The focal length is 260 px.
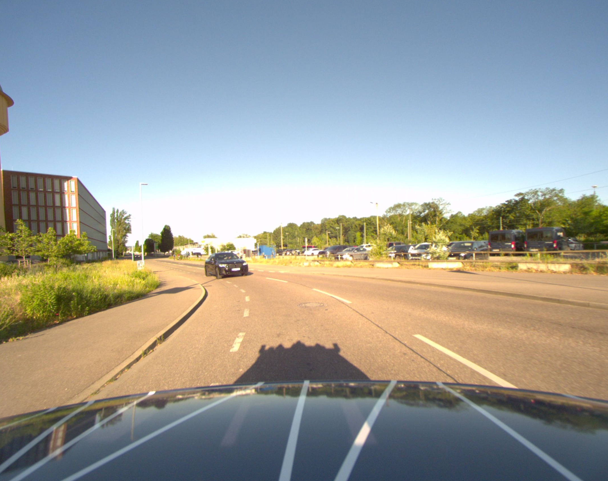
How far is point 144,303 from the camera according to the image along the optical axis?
8.39 m

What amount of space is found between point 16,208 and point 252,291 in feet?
257

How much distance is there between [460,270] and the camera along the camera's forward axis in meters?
13.5

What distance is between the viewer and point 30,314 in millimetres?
5382

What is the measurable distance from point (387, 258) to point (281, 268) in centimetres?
965

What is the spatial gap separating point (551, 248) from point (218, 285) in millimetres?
25301

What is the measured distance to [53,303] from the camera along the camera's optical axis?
596 centimetres

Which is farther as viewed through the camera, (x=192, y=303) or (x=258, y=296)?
(x=258, y=296)

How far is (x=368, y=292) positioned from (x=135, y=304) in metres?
7.87

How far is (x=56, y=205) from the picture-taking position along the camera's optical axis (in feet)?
203

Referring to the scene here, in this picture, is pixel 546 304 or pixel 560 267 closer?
pixel 546 304

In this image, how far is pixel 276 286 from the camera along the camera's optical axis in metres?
12.1

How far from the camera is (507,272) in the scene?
1193 centimetres

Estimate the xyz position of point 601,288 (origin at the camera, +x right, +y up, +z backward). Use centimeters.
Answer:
(917, -149, -773)

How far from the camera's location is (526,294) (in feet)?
24.9

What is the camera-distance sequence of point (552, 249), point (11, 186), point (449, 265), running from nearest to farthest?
point (449, 265)
point (552, 249)
point (11, 186)

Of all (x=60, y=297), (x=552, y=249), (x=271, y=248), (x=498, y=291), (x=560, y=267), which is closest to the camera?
(x=60, y=297)

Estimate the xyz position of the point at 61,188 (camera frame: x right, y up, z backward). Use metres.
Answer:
(-57.39, 12.13, -62.49)

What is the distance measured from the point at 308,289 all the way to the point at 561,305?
7.65m

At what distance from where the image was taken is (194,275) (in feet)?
69.8

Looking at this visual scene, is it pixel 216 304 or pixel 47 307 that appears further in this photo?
pixel 216 304

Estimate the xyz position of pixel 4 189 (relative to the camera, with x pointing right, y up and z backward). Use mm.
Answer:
(-56982, 9515, -50238)

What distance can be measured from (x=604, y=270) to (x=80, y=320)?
1749 centimetres
